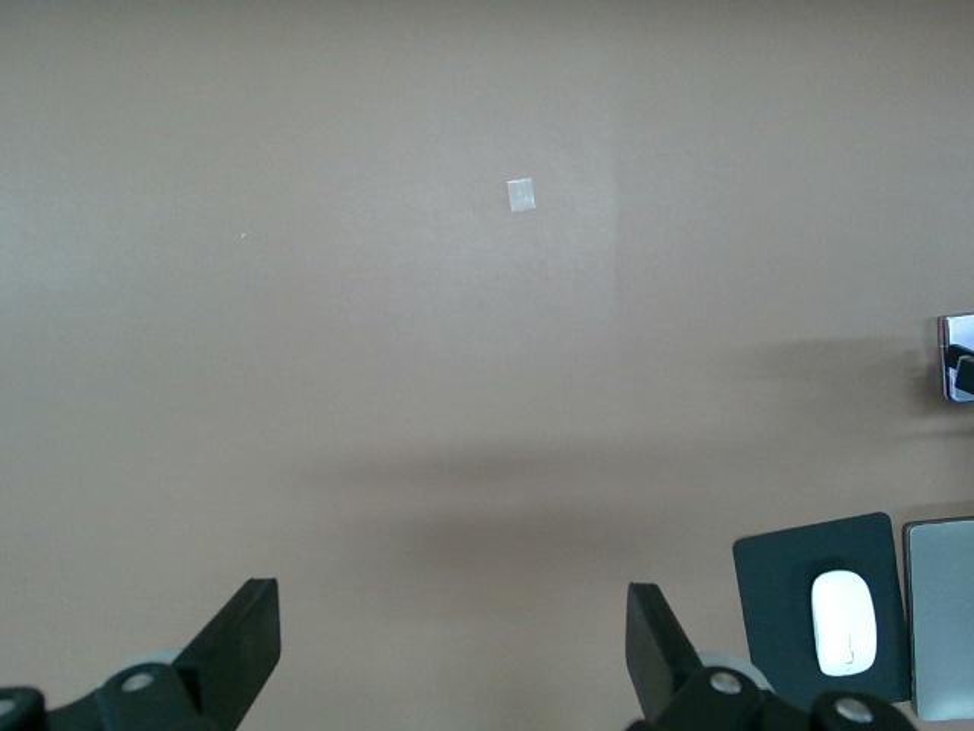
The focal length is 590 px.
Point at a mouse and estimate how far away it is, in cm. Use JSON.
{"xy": [843, 612], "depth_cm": 58.9}
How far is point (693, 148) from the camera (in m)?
0.56
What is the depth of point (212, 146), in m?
0.57
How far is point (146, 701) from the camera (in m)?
0.10
